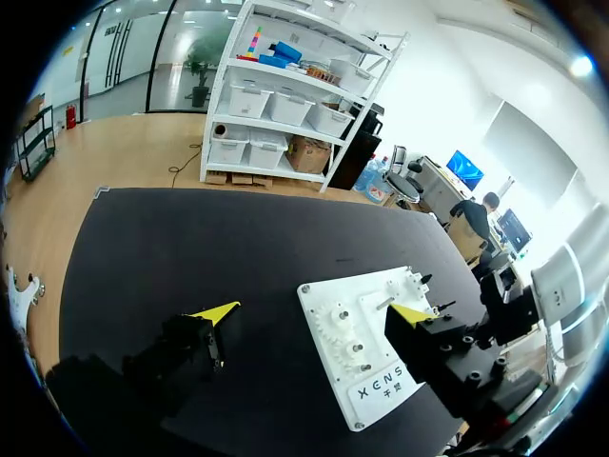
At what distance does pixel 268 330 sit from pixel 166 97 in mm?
2943

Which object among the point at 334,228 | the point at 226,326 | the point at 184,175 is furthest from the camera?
the point at 184,175

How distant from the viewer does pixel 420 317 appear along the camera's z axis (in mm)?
81

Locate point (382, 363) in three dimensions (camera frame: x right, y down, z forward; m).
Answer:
(0.108, 0.206, 0.255)

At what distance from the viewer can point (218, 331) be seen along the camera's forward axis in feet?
0.238

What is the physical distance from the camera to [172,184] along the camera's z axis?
3.783 ft

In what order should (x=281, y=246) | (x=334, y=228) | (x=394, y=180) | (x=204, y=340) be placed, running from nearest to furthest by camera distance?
(x=204, y=340) → (x=281, y=246) → (x=334, y=228) → (x=394, y=180)

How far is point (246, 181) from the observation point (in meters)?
1.473

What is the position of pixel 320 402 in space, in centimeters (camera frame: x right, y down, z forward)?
(0.8, 22.1, 19.2)

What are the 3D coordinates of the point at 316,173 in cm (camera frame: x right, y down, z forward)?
(2.4, -52.3, 173.1)

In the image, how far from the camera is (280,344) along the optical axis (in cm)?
23.3

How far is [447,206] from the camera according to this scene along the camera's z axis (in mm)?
2487

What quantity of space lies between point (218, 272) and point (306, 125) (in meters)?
1.428

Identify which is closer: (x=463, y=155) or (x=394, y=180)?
(x=394, y=180)

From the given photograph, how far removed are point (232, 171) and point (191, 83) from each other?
1.714 m

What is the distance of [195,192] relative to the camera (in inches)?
13.32

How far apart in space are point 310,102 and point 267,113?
1.058 ft

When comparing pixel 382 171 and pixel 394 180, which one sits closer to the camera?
pixel 394 180

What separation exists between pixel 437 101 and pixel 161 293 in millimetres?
3060

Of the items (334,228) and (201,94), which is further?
(201,94)

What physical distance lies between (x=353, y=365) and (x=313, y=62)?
161.9 centimetres

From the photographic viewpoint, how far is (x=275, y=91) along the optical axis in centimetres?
107.1

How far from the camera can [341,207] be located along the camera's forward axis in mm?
519
